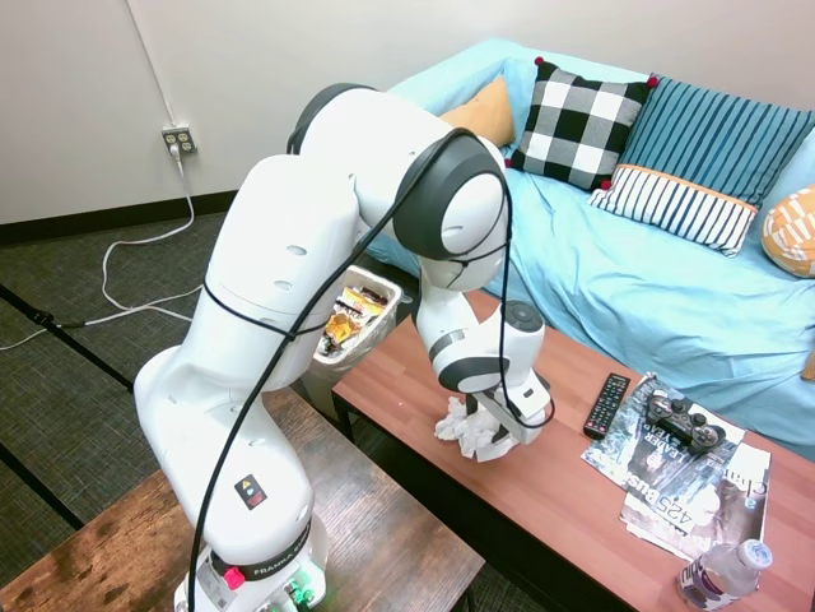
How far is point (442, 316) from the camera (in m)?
0.772
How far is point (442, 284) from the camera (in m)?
0.596
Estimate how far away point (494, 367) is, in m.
0.725
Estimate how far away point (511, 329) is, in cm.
72.5
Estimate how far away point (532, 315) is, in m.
0.739
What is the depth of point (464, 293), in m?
0.588
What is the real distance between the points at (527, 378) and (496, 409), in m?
0.109
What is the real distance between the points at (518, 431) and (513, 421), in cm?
2.0
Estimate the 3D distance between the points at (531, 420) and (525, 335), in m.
0.177
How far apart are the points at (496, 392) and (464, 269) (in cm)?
34.6
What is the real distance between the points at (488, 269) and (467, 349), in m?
0.205
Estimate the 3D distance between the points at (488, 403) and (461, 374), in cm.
21.7
